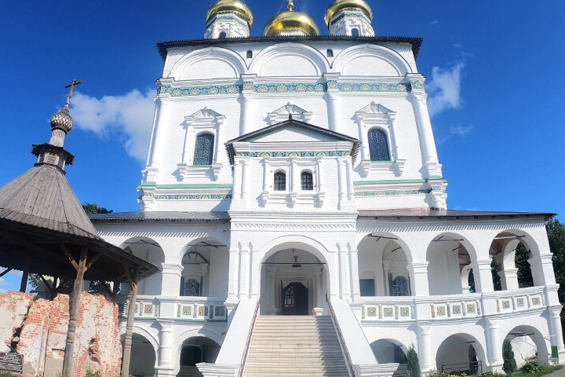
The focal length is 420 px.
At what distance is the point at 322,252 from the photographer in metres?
14.5

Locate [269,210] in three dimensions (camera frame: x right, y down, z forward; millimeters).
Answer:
(-471, 796, 14971)

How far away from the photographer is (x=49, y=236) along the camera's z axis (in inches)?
404

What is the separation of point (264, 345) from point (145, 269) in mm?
4599

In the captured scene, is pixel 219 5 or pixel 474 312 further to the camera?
pixel 219 5

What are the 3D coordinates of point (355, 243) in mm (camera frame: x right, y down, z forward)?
(2545, 1906, 14580)

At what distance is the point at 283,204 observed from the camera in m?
15.4

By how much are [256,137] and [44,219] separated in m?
8.15

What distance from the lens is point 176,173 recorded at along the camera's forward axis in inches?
831

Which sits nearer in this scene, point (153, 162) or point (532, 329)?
point (532, 329)

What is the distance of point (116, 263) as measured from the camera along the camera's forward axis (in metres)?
13.6

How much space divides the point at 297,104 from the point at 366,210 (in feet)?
25.2

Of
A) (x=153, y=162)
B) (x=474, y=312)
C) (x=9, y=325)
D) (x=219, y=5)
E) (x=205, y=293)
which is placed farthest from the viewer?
(x=219, y=5)

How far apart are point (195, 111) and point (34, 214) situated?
12.8 meters

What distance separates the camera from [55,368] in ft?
32.4

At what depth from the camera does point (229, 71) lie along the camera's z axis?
2396 centimetres

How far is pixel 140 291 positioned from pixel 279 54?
15.3 meters

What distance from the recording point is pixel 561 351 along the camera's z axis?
47.6 feet

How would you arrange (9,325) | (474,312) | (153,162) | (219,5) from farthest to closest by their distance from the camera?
(219,5)
(153,162)
(474,312)
(9,325)

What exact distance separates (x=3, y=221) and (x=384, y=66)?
67.7ft

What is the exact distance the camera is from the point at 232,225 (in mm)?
14826

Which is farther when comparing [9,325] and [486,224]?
[486,224]

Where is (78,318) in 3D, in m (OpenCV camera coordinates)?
(-5.37, 3.42, 10.93)
